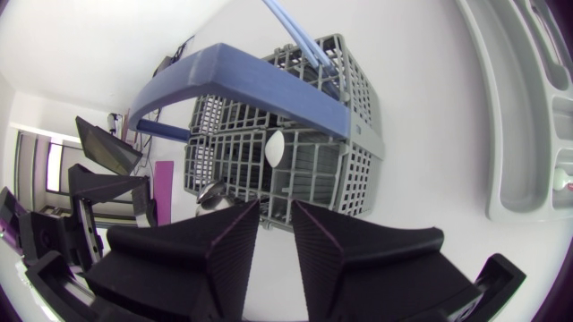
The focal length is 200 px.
<question>Looking at this photo, would you say the surface at <263, 155> is nearer to the camera than the surface at <121, 111>?</question>
<answer>Yes</answer>
<question>Looking at this photo, would you say the surface at <387, 210> is nearer to the camera than the surface at <137, 14>?</question>
<answer>Yes</answer>
<question>Looking at this photo, would you say the surface at <393, 104> is nearer to the camera than the surface at <110, 81>?</question>
<answer>Yes</answer>
<question>Give me the depth of the surface at <400, 98>. In centimeters, please. Leave out the unit.</question>
<answer>20.2</answer>
<question>How distant is the surface at <393, 104> from the surface at <110, 81>? In centimeters, please. Leave out the unit.</question>
<answer>176.2</answer>
<question>If I drew a straight line from the surface at <121, 111> to the surface at <137, 14>, how long would it be? In centimeters, please. Leave out the unit.</question>
<answer>179.7</answer>
<question>how far is the surface at <400, 98> from the surface at <263, 155> in real life
In centimeters, please. Leave out the unit.</question>
<answer>17.3</answer>
